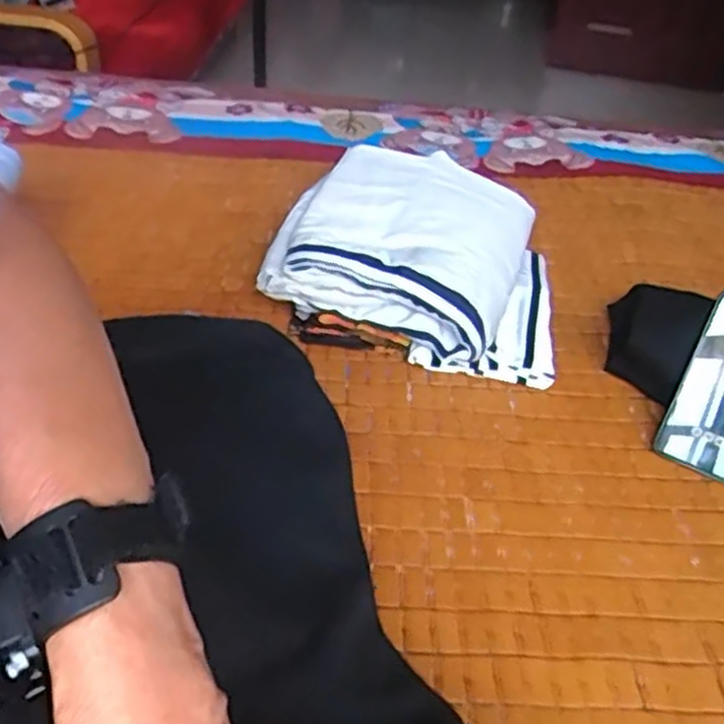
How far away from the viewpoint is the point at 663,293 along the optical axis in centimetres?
81.8

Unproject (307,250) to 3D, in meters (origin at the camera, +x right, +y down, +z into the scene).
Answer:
(-0.052, -0.107, 0.736)

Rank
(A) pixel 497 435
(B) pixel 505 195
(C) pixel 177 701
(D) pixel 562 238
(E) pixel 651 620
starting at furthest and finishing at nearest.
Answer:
(D) pixel 562 238
(B) pixel 505 195
(A) pixel 497 435
(E) pixel 651 620
(C) pixel 177 701

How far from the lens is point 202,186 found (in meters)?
1.04

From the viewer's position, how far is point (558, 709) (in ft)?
1.72

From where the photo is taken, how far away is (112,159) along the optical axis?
3.574ft

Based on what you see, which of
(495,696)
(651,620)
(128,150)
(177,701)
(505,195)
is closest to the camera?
(177,701)

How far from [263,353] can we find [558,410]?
1.029ft

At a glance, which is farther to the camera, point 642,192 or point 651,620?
point 642,192

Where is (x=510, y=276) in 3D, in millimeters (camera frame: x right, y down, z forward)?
(157, -91, 813)

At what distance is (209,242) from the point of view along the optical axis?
939 mm

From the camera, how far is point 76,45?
5.605 ft

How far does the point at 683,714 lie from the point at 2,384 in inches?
19.22

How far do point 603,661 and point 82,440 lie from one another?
1.413ft

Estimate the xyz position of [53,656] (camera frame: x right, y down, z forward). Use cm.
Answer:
(-9.4, 9.0, 24.1)

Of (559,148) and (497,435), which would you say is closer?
(497,435)

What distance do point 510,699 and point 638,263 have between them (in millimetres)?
636

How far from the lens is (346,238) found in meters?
0.78

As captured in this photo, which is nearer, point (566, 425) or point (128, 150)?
point (566, 425)

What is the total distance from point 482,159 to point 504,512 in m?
0.66

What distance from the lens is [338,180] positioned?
857 millimetres

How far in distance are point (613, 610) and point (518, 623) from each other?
7.7 centimetres

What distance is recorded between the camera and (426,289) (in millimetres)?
713
